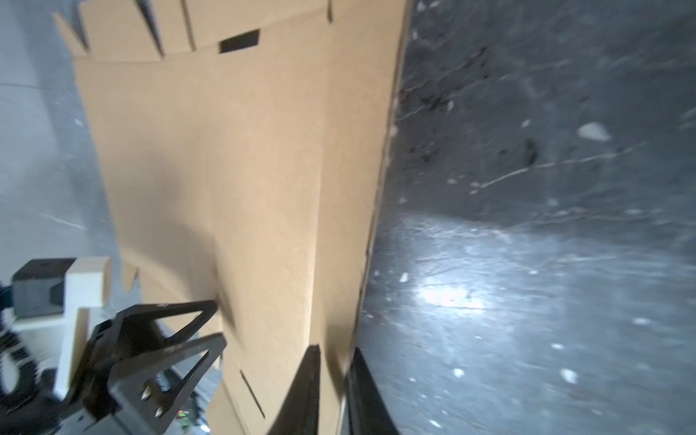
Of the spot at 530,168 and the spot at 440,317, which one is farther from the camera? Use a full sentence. Of the spot at 440,317 and the spot at 530,168, the more remote from the camera is the spot at 440,317.
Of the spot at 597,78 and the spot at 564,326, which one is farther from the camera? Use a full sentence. Of the spot at 564,326 and the spot at 597,78, the more remote from the camera is the spot at 564,326.
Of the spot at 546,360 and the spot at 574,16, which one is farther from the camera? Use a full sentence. Of the spot at 574,16 and the spot at 546,360, the more remote from the camera is the spot at 546,360.
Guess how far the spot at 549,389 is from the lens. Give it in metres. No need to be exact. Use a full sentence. The distance between the lens and the spot at 549,389 is 0.12 m.
